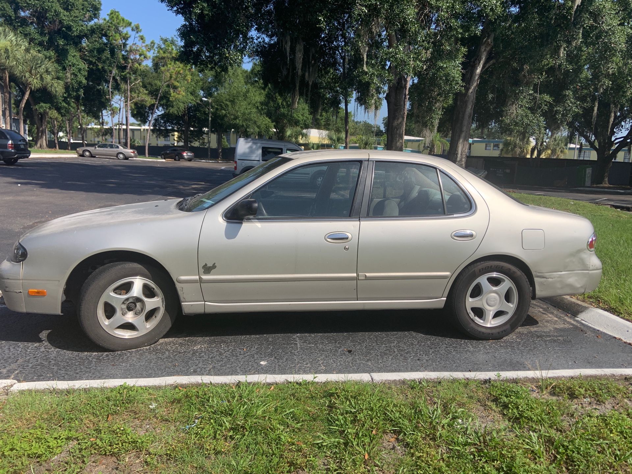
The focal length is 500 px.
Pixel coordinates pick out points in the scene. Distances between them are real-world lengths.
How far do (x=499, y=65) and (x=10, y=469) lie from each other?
17639mm

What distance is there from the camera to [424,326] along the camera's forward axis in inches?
183

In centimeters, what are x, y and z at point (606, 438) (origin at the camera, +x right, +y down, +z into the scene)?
(155, 108, 266)

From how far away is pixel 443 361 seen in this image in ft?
12.6

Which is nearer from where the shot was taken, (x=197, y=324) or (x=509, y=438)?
(x=509, y=438)

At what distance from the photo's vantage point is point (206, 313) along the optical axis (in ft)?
14.0

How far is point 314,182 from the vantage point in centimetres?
427

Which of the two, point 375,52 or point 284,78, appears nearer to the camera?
point 375,52

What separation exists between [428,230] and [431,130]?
47.5ft

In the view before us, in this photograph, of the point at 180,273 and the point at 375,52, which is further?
the point at 375,52

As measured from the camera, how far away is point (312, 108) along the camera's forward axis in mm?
17484

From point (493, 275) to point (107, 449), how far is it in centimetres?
316

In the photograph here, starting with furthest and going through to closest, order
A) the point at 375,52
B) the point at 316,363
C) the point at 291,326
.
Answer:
the point at 375,52 → the point at 291,326 → the point at 316,363

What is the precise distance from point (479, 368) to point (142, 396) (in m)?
2.36

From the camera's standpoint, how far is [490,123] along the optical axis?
76.3 feet

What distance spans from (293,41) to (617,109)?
2013 centimetres

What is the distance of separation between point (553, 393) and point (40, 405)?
10.3 ft

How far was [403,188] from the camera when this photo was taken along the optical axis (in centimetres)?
434

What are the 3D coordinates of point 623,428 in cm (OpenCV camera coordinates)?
(169, 105, 274)

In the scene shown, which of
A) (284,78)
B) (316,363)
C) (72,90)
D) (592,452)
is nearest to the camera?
(592,452)

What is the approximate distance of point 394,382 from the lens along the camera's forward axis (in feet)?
10.9

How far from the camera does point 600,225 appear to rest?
985 centimetres

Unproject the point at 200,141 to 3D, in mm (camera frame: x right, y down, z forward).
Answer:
(-15332, -12707, 66188)
